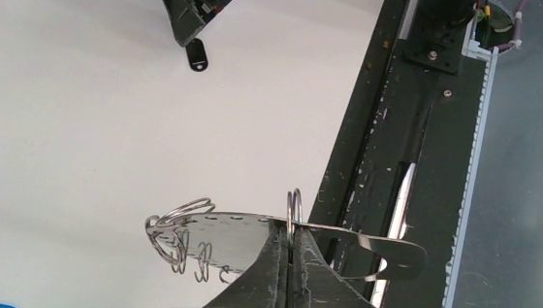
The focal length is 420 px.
The image puts the black rail located at 381,147 at a depth of 18.5 in.
By my estimate, the spot at pixel 426,116 is 19.3 in from the camera.
In this image, the depth of the spot at pixel 336,278 is roughly 3.7 in.
The distance between the lens and the spot at pixel 277,163 is 18.1 in.
Along the optical axis, the spot at pixel 423,45 lies beyond the spot at pixel 271,251 by 16.1 in.
